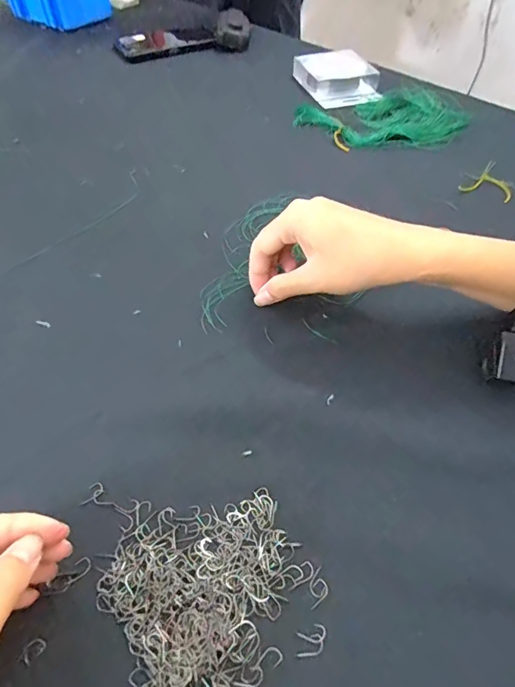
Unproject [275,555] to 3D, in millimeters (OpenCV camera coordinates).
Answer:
(9, 107, 216)

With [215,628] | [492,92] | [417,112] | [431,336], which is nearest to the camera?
[215,628]

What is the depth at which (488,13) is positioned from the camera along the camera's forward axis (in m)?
1.085

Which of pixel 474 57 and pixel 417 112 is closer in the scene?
pixel 417 112

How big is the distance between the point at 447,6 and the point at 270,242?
1.307 metres

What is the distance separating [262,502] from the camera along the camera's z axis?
0.763 ft

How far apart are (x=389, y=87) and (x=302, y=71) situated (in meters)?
0.114

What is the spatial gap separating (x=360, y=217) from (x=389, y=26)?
1.413 meters

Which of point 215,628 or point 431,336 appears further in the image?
point 431,336

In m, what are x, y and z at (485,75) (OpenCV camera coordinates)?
(0.647, -0.760, 1.216)

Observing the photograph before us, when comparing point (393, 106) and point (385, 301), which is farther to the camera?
point (393, 106)

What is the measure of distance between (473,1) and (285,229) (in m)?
1.259

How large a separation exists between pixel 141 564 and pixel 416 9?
1559mm

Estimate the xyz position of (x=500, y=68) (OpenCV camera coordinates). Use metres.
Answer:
(0.662, -0.752, 1.169)

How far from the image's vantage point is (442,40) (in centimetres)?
123.5

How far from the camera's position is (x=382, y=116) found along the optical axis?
0.509 meters

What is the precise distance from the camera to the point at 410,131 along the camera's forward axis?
48.5 cm

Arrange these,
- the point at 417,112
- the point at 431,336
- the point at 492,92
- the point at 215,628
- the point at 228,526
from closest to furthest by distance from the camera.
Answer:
the point at 215,628
the point at 228,526
the point at 431,336
the point at 417,112
the point at 492,92

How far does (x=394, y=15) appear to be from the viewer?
50.52 inches

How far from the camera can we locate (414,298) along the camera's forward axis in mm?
286

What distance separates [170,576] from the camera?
8.24 inches

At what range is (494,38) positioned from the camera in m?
1.123
